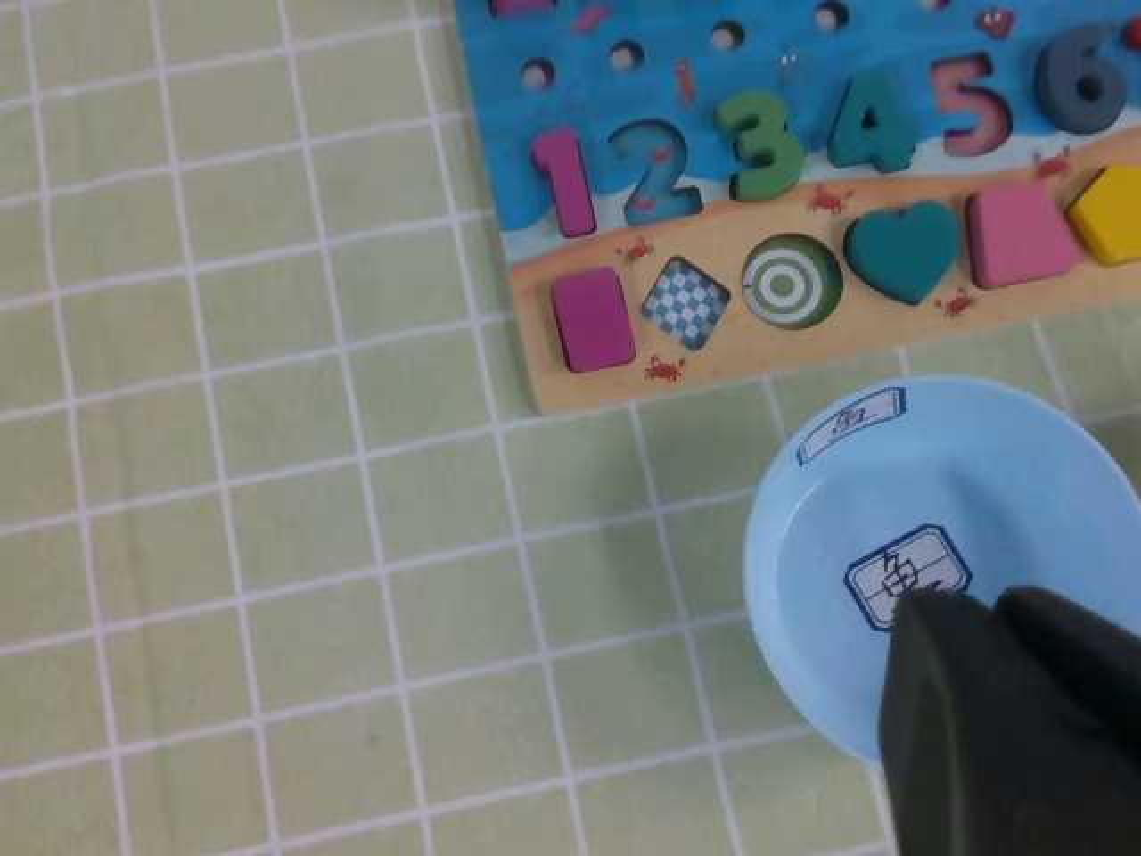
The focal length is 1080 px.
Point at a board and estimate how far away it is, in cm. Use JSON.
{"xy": [742, 188], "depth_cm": 39.2}
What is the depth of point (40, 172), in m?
0.415
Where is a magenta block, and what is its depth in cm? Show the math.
Pixel: (589, 298)
Edge pixels: (581, 272), (604, 367)
Size in pixels = √((604 − 581)² + (367 − 272)²) = 98 px
Actual size ≈ 3.6 cm
Distance = focal length × actual size ÷ size in pixels = 1080 × 3.6 ÷ 98 = 39.7 cm
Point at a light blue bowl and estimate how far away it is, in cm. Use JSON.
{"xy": [949, 482], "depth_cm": 36.8}
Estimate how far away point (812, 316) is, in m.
0.386
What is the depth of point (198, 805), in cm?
35.7
